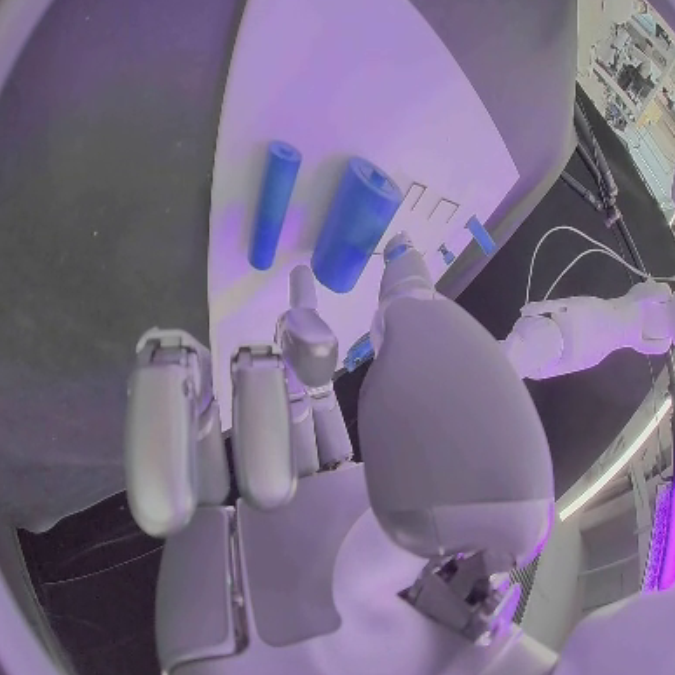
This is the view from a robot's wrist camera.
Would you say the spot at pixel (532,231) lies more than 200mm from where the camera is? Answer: Yes.
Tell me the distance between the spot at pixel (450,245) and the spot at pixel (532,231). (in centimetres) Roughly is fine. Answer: 55cm.
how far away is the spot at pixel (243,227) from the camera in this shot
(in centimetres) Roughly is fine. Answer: 11cm.
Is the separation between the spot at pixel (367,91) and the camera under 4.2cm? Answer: No.
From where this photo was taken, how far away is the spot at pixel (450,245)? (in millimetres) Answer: 289mm.
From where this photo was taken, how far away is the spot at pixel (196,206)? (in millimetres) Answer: 88mm.
